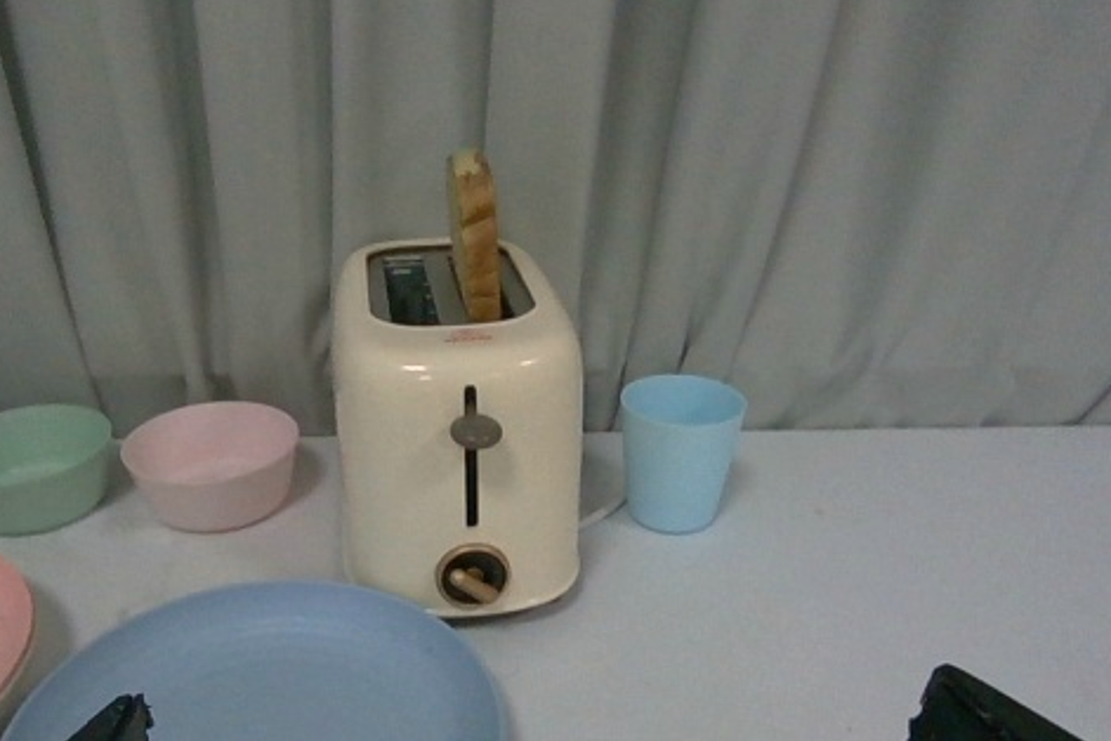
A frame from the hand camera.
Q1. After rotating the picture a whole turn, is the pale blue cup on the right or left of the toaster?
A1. right

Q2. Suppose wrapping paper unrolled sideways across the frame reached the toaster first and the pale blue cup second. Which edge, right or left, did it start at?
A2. left

